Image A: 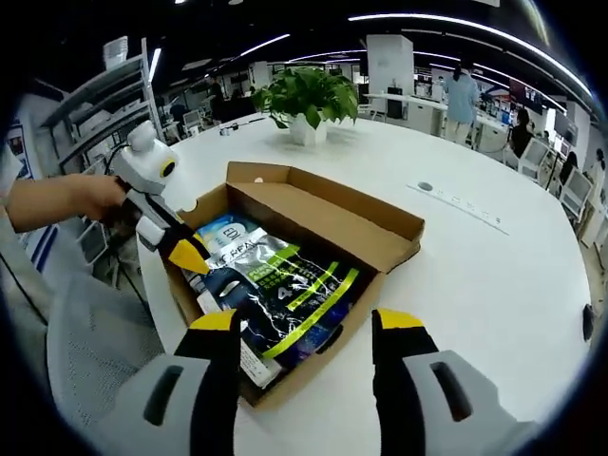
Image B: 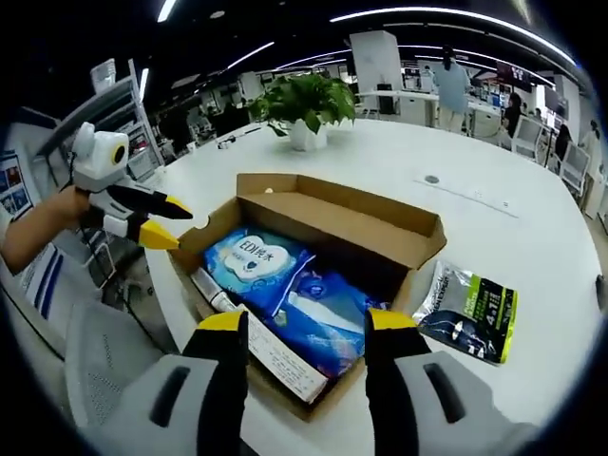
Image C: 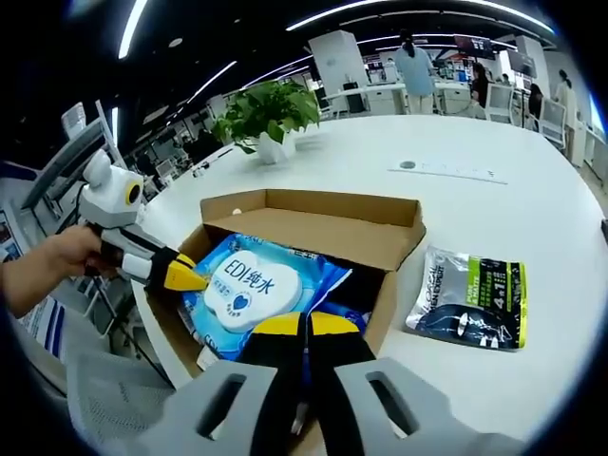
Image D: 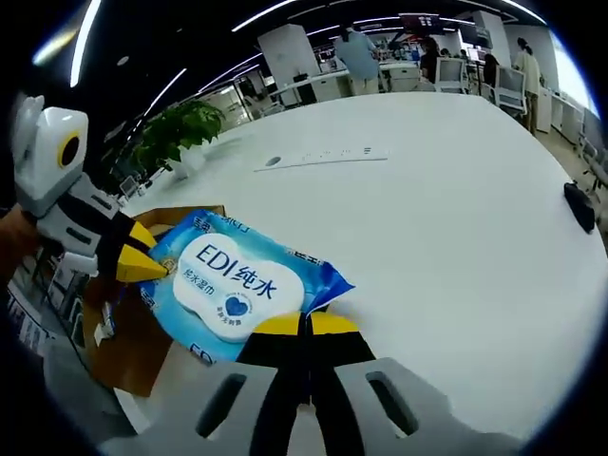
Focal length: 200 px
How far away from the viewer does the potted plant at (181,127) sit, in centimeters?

52.8 cm.

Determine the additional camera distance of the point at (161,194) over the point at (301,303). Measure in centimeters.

56.9 cm.

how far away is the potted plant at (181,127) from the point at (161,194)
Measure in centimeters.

33.2 cm.

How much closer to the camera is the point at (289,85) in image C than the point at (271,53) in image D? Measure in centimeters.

337.3 cm.

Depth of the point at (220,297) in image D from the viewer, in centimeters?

12.6 cm.

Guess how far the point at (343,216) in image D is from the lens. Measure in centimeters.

24.4 cm.

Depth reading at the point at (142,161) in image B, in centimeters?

150.0 cm.

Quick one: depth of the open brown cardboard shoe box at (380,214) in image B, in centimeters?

32.2 cm.

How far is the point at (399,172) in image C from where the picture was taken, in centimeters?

39.8 cm.

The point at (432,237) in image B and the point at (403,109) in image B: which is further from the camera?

The point at (403,109) in image B.

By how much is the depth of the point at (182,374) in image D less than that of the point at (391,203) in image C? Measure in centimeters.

11.9 cm.

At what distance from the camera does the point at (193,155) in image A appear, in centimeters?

84.1 cm.

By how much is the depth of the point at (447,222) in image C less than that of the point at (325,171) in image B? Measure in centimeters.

28.3 cm.

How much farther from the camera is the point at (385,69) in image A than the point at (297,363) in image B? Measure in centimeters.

370.8 cm.

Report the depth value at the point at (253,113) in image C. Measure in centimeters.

51.7 cm.

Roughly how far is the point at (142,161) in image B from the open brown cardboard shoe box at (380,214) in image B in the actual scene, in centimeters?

226.1 cm.

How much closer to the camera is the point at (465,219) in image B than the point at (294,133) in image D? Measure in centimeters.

25.4 cm.

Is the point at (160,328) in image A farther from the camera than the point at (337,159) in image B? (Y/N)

N.

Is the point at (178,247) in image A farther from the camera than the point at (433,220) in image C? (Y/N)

N.

